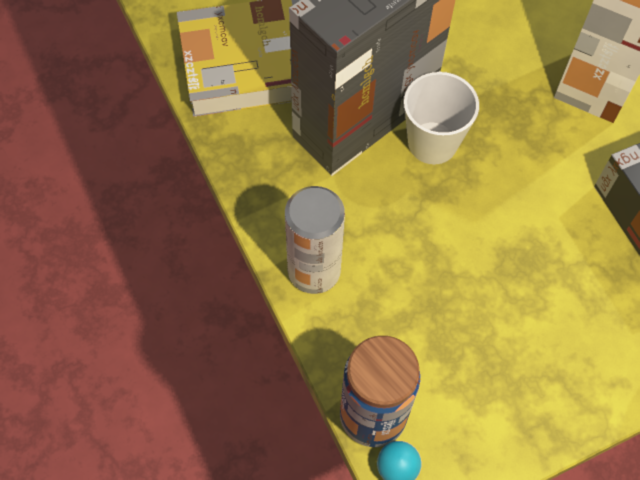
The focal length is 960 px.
**What's the camera depth reading for the book at x=237, y=55? Answer in a sentence.**
The camera sees the book at x=237, y=55 at a depth of 104.4 centimeters.

**What's the camera depth reading for the ball at x=399, y=461? Answer in a sentence.**
The camera sees the ball at x=399, y=461 at a depth of 84.7 centimeters.

**What's the camera depth reading for the box at x=359, y=69? Answer in a sentence.**
The camera sees the box at x=359, y=69 at a depth of 87.5 centimeters.

**What's the camera depth reading for the cup at x=438, y=113? Answer in a sentence.**
The camera sees the cup at x=438, y=113 at a depth of 102.8 centimeters.

**What's the camera depth reading for the spot at x=315, y=278? Answer in a sentence.**
The camera sees the spot at x=315, y=278 at a depth of 91.8 centimeters.

**What's the camera depth reading for the spot at x=452, y=107? Answer in a sentence.**
The camera sees the spot at x=452, y=107 at a depth of 101.2 centimeters.

**So how far away from us is the spot at x=426, y=122 in this picture? Answer in a sentence.**
The distance from the camera to the spot at x=426, y=122 is 103.9 centimeters.

